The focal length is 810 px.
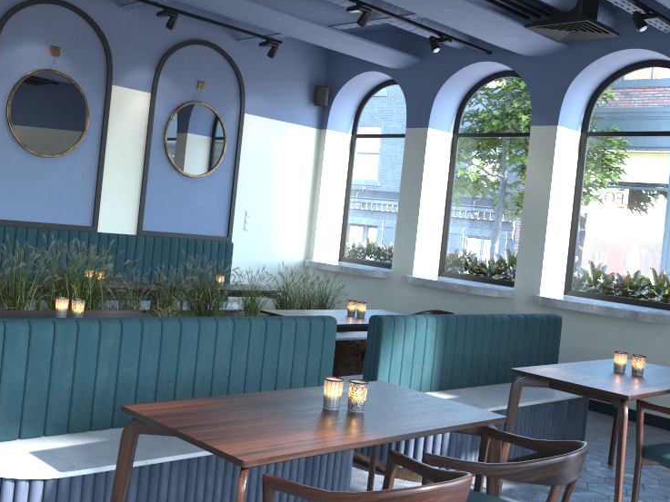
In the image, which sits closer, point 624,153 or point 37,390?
point 37,390

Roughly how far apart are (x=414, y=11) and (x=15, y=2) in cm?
370

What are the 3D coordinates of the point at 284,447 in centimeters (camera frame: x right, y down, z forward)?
(-16, 63, 260)

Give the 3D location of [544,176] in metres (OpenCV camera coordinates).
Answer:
(2.08, -0.75, 8.16)

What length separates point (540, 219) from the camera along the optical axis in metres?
8.17

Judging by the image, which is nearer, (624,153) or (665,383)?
(665,383)

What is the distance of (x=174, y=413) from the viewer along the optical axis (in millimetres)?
2859

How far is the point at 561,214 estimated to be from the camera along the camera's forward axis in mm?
8301

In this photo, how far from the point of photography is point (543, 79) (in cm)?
821

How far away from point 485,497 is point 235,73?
698 cm

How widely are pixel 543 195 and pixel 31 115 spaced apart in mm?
5073

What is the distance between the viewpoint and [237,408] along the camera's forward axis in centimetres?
303

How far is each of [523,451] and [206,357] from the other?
2527 millimetres

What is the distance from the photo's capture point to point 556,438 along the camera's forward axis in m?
5.78

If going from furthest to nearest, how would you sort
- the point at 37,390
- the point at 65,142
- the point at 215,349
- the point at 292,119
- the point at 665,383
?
1. the point at 292,119
2. the point at 65,142
3. the point at 665,383
4. the point at 215,349
5. the point at 37,390

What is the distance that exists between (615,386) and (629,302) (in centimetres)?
371

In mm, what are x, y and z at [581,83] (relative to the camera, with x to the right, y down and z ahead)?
(2438, -1662, 8113)

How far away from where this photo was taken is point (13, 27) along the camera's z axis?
733cm

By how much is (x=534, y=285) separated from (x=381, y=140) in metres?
3.08

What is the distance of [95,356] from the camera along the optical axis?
3.54m

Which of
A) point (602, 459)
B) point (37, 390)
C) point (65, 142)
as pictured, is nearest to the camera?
point (37, 390)

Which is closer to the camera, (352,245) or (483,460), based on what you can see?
(483,460)

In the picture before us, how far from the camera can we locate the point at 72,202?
795cm
